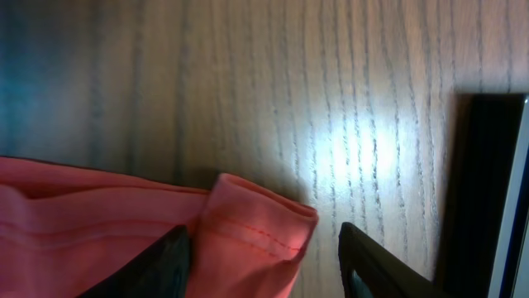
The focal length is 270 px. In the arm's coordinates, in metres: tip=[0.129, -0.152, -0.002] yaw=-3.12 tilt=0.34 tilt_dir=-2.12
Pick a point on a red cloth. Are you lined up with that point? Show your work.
Red cloth: at (83, 216)
Spot straight below the gripper: (261, 246)
Offset right in the picture: about -0.059 m
Offset up in the picture: about 0.012 m
Picture right, in the arm's axes = (cos(yaw), sin(yaw)) = (cos(-3.12), sin(-3.12)) = (-1.000, -0.022)
Picture up, in the arm's axes = (-sin(yaw), cos(yaw)) = (0.022, -1.000)
Move = offset right * picture right + offset up * picture up = -0.059 * (-1.000, -0.022) + 0.012 * (0.022, -1.000) = (0.059, -0.011) m
Target = tip + move = (0.129, -0.152) + (0.059, -0.011) = (0.188, -0.163) m
Length of the move = sqrt(0.059^2 + (-0.011)^2) = 0.060 m
Lined up (within 0.02 m)? 0.060 >= 0.02, so no
